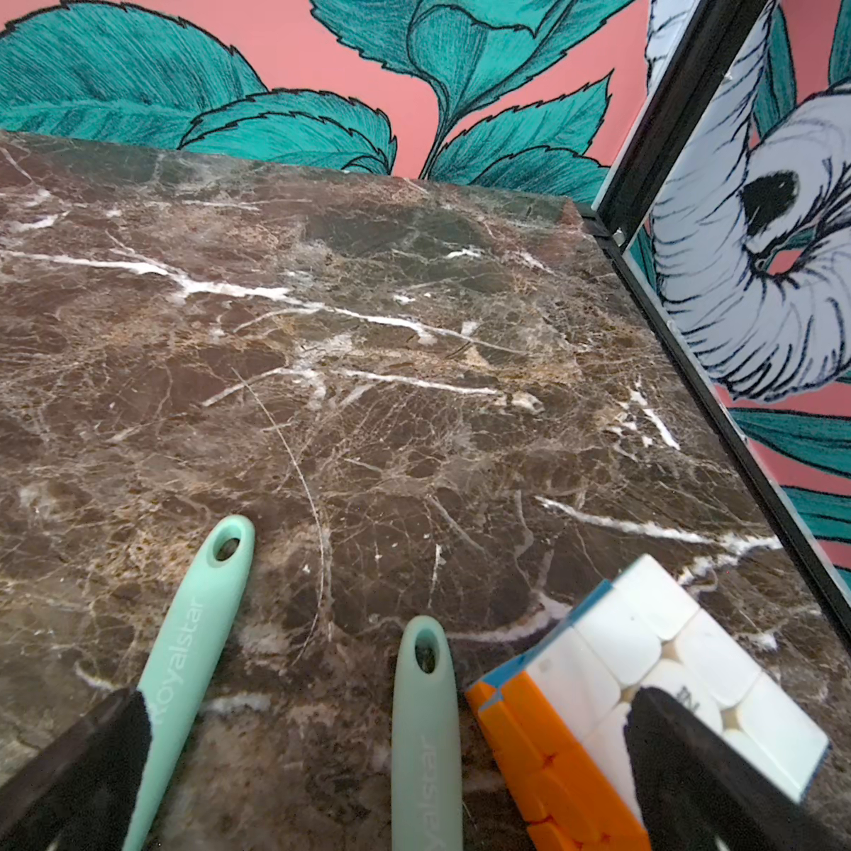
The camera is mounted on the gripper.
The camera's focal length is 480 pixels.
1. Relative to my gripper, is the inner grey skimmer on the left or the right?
Left, as far as I can tell.
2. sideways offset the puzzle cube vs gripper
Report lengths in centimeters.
7.3 cm right or so.
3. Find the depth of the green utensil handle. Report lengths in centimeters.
14.1 cm from the camera.
